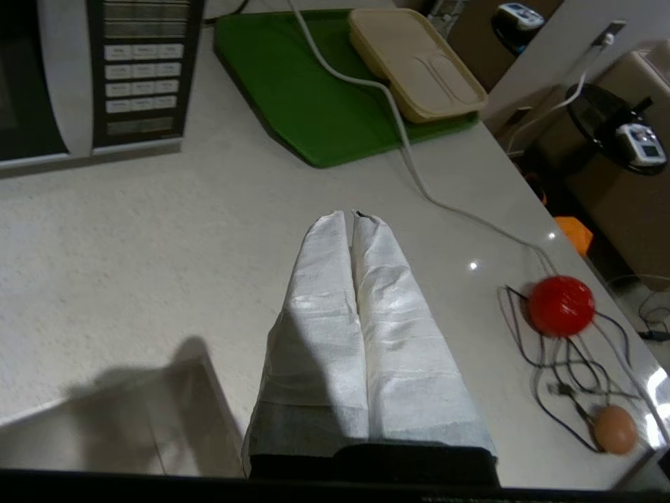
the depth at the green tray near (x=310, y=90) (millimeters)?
654
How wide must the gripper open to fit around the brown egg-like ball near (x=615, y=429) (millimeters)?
51
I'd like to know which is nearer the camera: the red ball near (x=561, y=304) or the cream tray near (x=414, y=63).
red ball
